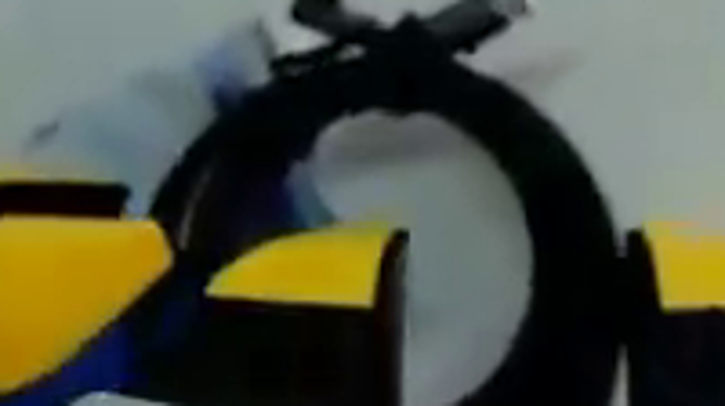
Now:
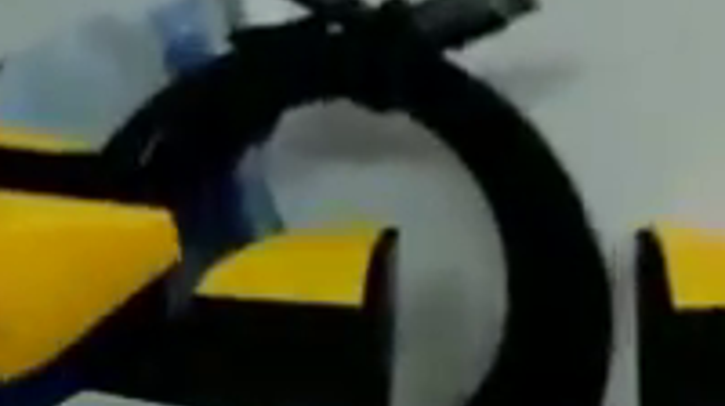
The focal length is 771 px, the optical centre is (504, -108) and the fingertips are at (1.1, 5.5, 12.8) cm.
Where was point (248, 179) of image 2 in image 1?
[297, 189]
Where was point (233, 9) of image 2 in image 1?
[268, 46]
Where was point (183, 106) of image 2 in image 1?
[230, 136]
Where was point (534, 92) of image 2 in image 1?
[544, 85]
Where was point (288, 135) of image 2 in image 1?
[332, 146]
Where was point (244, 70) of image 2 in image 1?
[280, 97]
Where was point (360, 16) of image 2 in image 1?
[379, 36]
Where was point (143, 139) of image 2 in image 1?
[199, 168]
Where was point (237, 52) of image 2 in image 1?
[274, 82]
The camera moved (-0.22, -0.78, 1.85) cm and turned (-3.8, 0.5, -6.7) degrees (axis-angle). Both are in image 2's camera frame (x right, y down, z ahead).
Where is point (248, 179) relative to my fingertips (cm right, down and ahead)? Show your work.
Same point in image 1: (297, 189)
Lens distortion: noticeable, but triangulation still works here
With the camera's turn undone = (297, 189) rotated by (3.8, -0.5, 6.7) degrees = (265, 107)
Shift in y = 107 - 179 = -72 px
Pixels from centre = 107 - (-108) = 215 px
Depth = (focal length × move down - pixels from centre × move ahead) / shift = (771 × (-0.78) - 215 × 1.85) / (-72) = (-601.38 - 397.75) / (-72) = -999.13 / (-72) = 13.9 cm
Right of the camera ≈ -5.1 cm
Down from the camera ≈ 5.7 cm
Offset = (right, down, depth) - fingertips = (-5.1, 5.7, 13.9) - (1.1, 5.5, 12.8) = (-6.2, 0.2, 1.1) cm
Would closing now pinch that exact spot? no
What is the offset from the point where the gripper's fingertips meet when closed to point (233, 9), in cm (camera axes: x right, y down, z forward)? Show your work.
Same point in image 1: (268, 46)
Lens distortion: noticeable, but triangulation still works here
With the camera's turn undone = (268, 46) rotated by (3.8, -0.5, 6.7) degrees = (250, -35)
Shift in y = -35 - 9 = -44 px
Pixels from centre = -35 - (-108) = 73 px
Depth = (focal length × move down - pixels from centre × move ahead) / shift = (771 × (-0.78) - 73 × 1.85) / (-44) = (-601.38 - 135.05) / (-44) = -736.43 / (-44) = 16.7 cm
Right of the camera ≈ -6.2 cm
Down from the camera ≈ 2.7 cm
Offset = (right, down, depth) - fingertips = (-6.2, 2.7, 16.7) - (1.1, 5.5, 12.8) = (-7.3, -2.8, 3.9) cm
Would closing now pinch that exact spot? no
